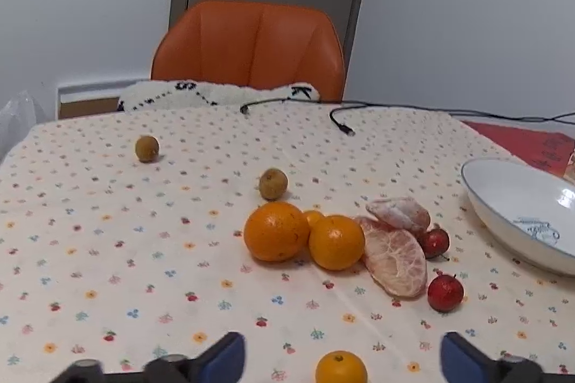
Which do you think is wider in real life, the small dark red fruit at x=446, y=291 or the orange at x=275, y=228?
The orange.
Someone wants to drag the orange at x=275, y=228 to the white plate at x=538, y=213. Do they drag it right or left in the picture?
Right.
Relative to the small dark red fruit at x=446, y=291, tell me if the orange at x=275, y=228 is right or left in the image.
Left.
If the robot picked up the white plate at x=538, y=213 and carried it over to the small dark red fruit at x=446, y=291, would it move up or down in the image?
Down.
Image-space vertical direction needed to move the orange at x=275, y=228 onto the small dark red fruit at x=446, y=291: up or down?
Down.
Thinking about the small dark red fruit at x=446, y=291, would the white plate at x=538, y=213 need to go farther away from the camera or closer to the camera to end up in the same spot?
Closer.
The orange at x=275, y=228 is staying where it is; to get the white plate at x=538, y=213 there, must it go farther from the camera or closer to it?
Closer.
